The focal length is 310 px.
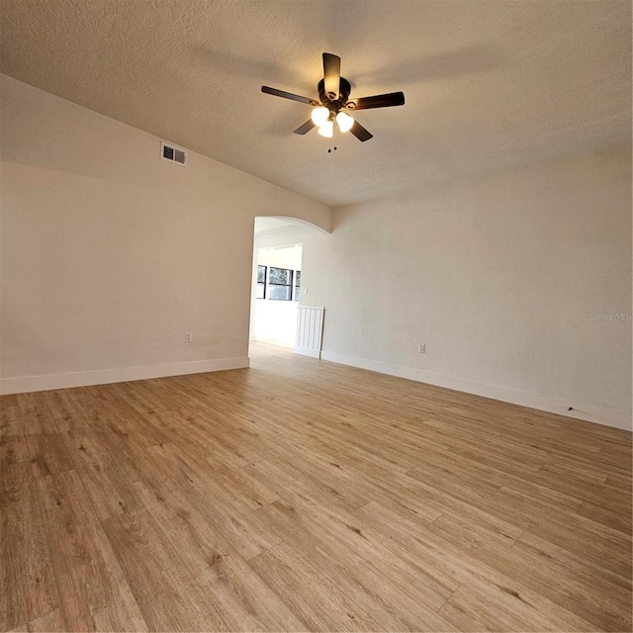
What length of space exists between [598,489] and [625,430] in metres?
1.61

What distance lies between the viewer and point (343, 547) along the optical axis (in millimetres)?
1328

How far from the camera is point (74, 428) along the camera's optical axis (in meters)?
2.29

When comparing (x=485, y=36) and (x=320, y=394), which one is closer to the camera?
(x=485, y=36)

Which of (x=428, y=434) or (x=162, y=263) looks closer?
(x=428, y=434)

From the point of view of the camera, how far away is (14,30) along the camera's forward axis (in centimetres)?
216

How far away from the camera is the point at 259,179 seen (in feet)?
15.1

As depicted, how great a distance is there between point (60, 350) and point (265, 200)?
3192 mm

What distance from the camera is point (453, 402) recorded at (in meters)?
3.58

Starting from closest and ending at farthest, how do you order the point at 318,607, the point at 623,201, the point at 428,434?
the point at 318,607 < the point at 428,434 < the point at 623,201

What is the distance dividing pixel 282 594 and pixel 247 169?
449 cm

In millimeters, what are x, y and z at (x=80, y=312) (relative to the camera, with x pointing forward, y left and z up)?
(3191, 2438, 46)

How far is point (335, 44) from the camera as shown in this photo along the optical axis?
207 cm

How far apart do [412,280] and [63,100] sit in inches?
176

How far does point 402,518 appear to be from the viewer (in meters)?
1.53

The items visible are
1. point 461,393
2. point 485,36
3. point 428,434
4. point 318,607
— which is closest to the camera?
point 318,607

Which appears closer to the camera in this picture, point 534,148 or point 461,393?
point 534,148

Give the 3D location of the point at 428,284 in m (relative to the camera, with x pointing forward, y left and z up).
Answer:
(4.45, -1.62, 0.46)

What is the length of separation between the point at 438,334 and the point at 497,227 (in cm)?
154

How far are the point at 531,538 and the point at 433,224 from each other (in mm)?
3841

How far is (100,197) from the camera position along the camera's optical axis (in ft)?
10.7

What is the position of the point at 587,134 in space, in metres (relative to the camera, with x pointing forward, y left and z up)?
(2.91, -2.55, 1.72)

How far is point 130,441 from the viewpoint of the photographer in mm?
2152
